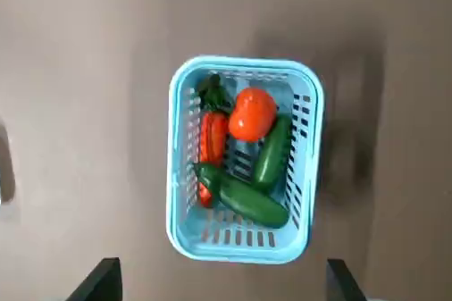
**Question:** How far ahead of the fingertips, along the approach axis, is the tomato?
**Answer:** Approx. 15 inches.

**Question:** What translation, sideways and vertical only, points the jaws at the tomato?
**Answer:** Right: 1 inch, up: 2 inches.

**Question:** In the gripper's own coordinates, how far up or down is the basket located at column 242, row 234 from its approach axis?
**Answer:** The gripper should go 5 inches down.

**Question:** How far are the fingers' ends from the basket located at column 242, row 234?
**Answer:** Approx. 15 inches.

